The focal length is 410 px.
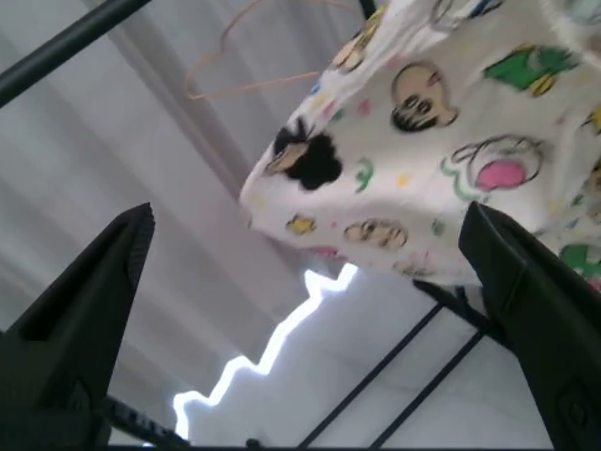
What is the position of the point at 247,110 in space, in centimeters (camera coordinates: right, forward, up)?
(-14.2, 105.9, 30.0)

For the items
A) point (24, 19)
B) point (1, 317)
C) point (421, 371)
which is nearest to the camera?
point (24, 19)

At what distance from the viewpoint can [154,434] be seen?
676mm

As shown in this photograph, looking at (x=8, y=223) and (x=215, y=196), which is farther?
(x=215, y=196)

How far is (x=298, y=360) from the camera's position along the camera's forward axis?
1284mm

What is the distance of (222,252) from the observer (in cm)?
118.7

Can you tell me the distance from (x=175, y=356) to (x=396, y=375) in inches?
26.24

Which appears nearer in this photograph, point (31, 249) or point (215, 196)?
point (31, 249)

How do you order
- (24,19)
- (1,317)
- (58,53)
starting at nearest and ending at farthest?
(58,53), (24,19), (1,317)

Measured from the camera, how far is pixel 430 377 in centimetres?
111.7

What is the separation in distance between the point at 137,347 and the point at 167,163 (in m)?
0.56

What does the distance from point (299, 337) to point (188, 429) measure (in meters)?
0.46

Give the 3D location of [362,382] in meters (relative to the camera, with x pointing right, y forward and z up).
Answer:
(0.174, 1.165, -0.451)

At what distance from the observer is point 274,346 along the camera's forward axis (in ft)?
4.41

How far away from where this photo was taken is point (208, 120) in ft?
3.32

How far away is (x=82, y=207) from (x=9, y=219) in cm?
15.0

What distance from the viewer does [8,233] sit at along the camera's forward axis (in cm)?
85.7

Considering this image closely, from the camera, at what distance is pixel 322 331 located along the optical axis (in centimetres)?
132.0

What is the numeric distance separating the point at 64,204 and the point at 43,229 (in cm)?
7.6

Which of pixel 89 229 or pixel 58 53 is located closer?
pixel 58 53

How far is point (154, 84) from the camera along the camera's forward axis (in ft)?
2.98

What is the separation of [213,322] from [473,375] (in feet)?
2.48

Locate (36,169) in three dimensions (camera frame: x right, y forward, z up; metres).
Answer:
(-0.574, 0.839, 0.121)
